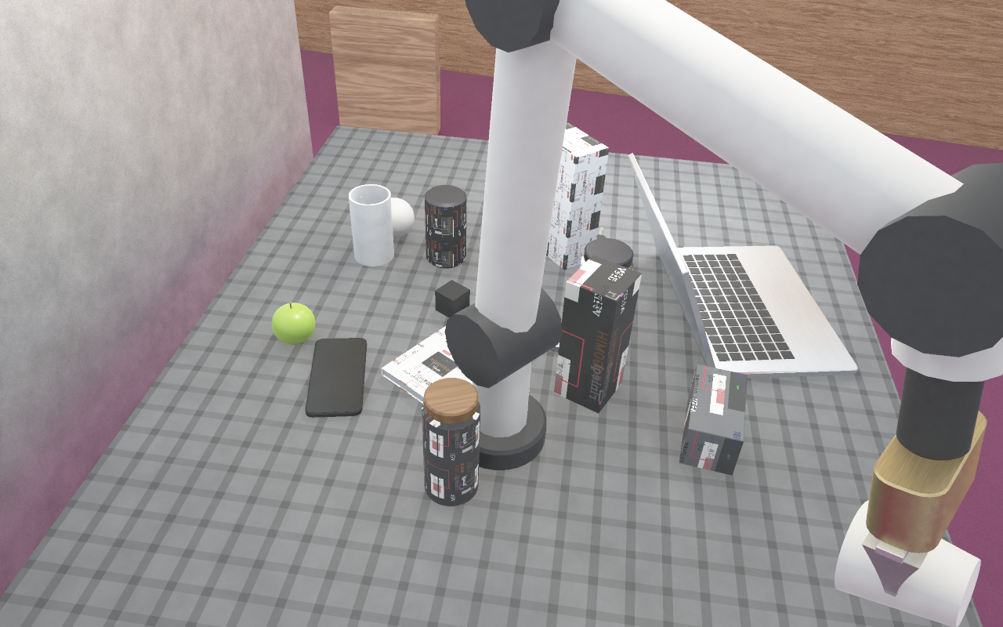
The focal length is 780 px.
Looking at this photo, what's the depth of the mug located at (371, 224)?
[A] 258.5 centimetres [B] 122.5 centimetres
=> [B] 122.5 centimetres
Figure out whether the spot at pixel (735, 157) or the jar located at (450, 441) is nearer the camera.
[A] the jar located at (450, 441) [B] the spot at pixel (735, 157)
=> [B] the spot at pixel (735, 157)
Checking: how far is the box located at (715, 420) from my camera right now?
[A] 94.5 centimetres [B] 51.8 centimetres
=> [A] 94.5 centimetres
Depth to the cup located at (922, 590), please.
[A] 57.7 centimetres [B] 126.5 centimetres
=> [A] 57.7 centimetres
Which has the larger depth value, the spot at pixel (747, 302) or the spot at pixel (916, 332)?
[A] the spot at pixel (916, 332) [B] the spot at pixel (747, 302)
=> [B] the spot at pixel (747, 302)
